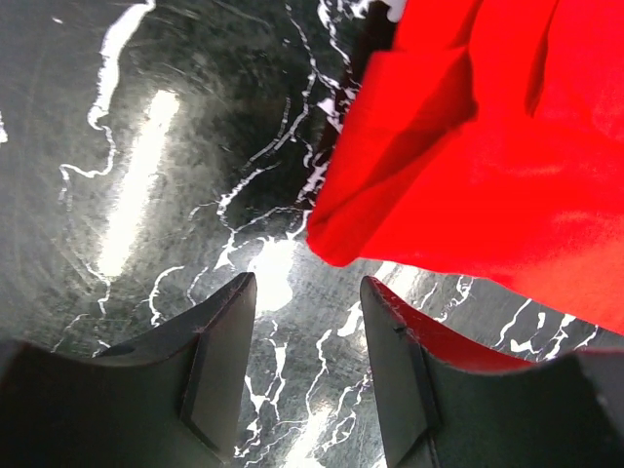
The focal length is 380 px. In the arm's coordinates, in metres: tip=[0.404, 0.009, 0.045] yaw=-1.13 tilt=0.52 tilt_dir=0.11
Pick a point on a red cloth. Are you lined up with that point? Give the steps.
Red cloth: pixel (414, 175)
Spot straight below the gripper: (296, 252)
Gap right in the image ≈ 0.040 m
Gap up in the image ≈ 0.042 m
Image right, in the arm's axes = (cos(yaw), sin(yaw)) = (cos(-1.13), sin(-1.13)) = (0.427, -0.904)
Image up, in the arm's axes = (-sin(yaw), cos(yaw)) = (0.904, 0.427)
Move = gap right × image right + gap up × image up = 0.040 × (0.427, -0.904) + 0.042 × (0.904, 0.427) = (0.055, -0.018) m
New position = tip + move = (0.404, 0.009) + (0.055, -0.018) = (0.459, -0.009) m
Distance to move = √(0.055² + (-0.018)²) = 0.058 m
Lined up (within 0.02 m)? 0.058 ≥ 0.02, so no
